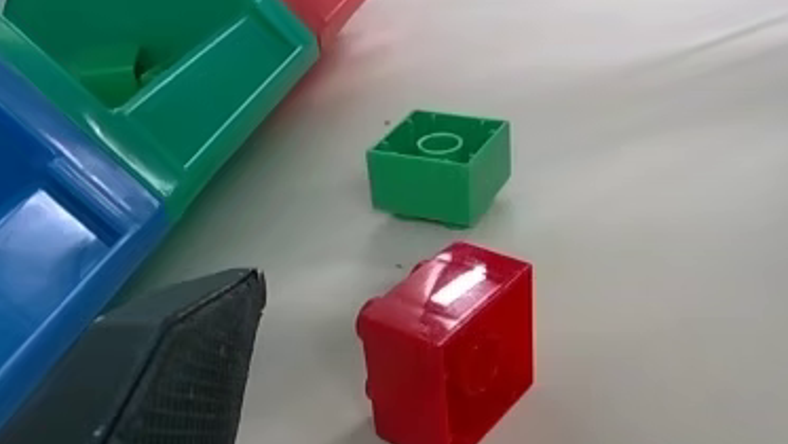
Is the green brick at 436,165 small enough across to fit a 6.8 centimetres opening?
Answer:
Yep
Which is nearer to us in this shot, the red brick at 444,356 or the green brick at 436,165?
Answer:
The red brick
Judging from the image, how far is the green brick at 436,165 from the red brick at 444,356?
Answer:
10 centimetres
